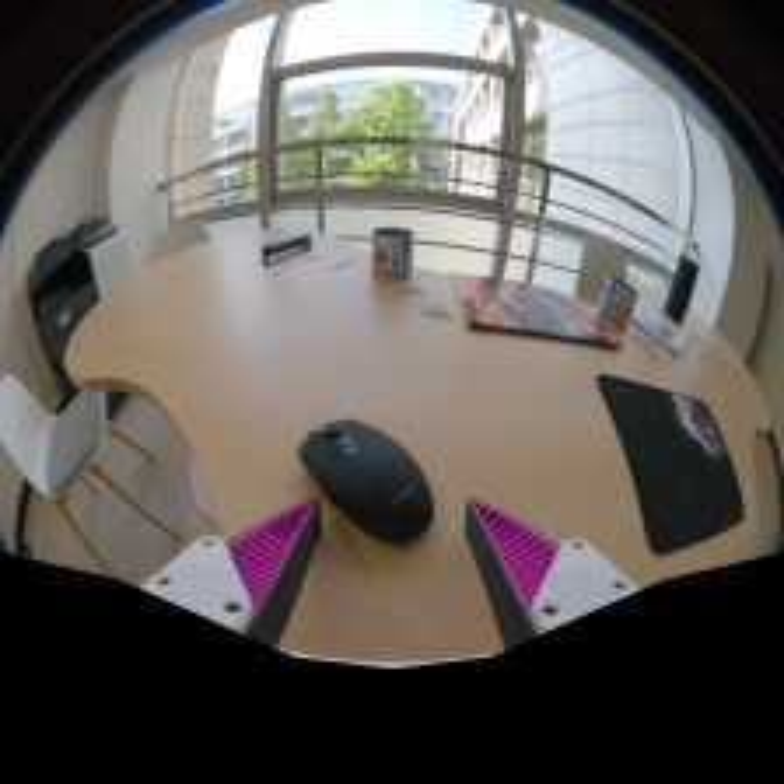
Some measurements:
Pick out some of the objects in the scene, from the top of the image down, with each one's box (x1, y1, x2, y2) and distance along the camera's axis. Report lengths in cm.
- white chair: [147, 220, 210, 266], 105.5 cm
- white chair: [574, 234, 626, 304], 115.0 cm
- red magazine: [452, 273, 623, 346], 45.2 cm
- black computer mouse: [298, 420, 434, 542], 18.9 cm

